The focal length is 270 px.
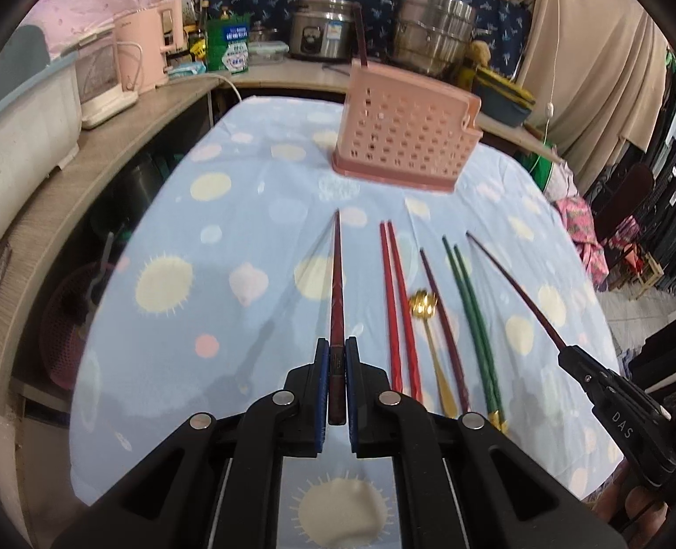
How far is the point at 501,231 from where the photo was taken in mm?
331

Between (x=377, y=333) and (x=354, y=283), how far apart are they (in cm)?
5.2

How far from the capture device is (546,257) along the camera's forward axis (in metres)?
0.324

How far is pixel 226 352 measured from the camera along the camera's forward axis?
189 millimetres

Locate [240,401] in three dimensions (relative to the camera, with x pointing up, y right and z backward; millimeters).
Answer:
(-92, -70, -170)

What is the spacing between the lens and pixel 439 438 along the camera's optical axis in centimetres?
6.1

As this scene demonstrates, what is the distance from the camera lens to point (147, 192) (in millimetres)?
487

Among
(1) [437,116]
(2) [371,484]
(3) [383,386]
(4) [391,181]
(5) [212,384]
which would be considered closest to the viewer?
(3) [383,386]

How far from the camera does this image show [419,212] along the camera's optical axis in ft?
1.040

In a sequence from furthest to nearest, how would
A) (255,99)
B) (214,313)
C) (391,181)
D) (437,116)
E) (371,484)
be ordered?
1. (255,99)
2. (391,181)
3. (437,116)
4. (214,313)
5. (371,484)

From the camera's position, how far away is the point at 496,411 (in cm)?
18.8

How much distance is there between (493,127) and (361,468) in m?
0.843

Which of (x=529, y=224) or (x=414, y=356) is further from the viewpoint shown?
(x=529, y=224)

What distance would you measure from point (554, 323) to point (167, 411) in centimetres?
41.5

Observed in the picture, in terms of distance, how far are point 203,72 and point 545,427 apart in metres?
0.962

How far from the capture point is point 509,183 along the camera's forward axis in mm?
440

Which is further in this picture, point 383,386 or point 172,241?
point 172,241

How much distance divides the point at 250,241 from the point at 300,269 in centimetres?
5.8

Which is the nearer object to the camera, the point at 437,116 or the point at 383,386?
the point at 383,386

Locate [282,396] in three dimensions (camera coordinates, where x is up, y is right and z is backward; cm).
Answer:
(-3.6, -1.7, -7.4)

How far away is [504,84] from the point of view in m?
0.548

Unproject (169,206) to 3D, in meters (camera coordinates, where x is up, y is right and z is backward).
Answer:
(0.078, -0.194, -0.262)

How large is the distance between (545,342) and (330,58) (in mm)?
978
